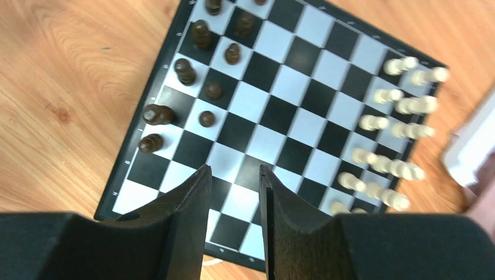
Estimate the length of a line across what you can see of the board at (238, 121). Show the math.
Physical size ≈ 28.0 cm
Edges: (146, 84), (395, 185)
Size in pixels = √((395 - 146)² + (185 - 84)²) = 269 px
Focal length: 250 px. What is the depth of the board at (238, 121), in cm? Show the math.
Distance from the camera = focal length · physical size / size in pixels = 250 · 28.0 / 269 = 26.0 cm
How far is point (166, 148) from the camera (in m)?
0.235
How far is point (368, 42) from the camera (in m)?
0.257
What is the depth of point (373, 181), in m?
0.269
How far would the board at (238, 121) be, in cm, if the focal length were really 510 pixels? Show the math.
Distance from the camera = focal length · physical size / size in pixels = 510 · 28.0 / 269 = 53.1 cm
